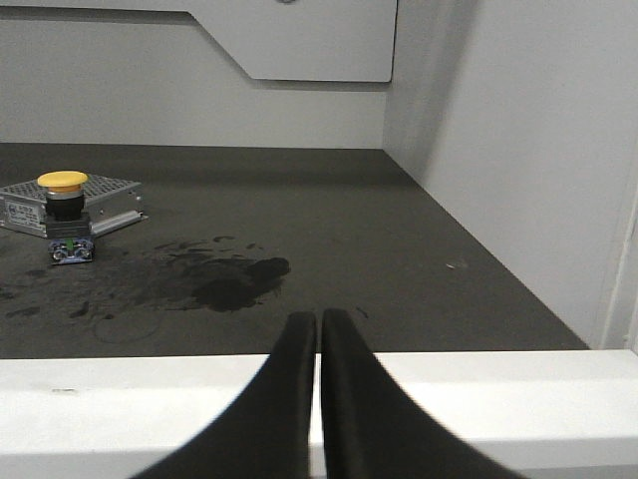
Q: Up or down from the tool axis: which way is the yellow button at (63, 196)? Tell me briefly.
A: It's down in the gripper's frame.
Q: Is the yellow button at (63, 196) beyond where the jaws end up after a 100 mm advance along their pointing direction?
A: Yes
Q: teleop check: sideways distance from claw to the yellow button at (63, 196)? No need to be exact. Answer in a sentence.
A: Taken left-right from the claw, the yellow button at (63, 196) is located 211 mm to the left.
